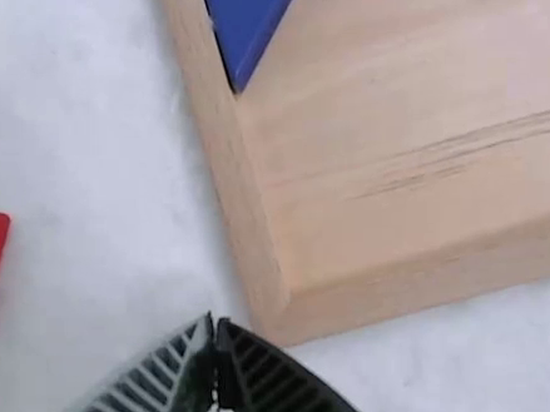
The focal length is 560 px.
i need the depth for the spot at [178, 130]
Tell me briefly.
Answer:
The depth of the spot at [178, 130] is 14.7 cm.
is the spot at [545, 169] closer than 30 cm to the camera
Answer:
Yes
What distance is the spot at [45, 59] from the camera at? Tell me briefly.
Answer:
In camera coordinates, the spot at [45, 59] has a depth of 15.6 cm.
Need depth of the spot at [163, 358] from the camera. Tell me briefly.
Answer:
The spot at [163, 358] is at a depth of 10.8 cm.
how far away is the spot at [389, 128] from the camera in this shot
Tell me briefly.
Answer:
From the lens, the spot at [389, 128] is about 13.8 cm away.
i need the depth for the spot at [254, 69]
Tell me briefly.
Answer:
Relative to the camera, the spot at [254, 69] sits at a depth of 14.3 cm.
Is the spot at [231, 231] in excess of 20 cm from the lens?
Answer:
No
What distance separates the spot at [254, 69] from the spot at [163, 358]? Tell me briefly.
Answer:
Straight-line distance, the spot at [254, 69] to the spot at [163, 358]: 7.5 cm.
